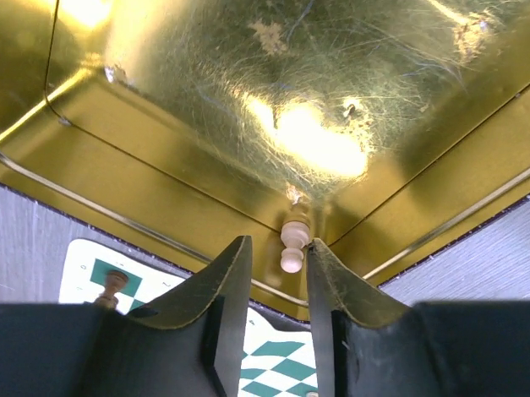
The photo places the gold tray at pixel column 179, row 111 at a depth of 16.6 cm.
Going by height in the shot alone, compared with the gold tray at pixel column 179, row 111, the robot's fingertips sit lower.
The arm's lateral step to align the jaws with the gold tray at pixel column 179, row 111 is 4.4 cm to the left.
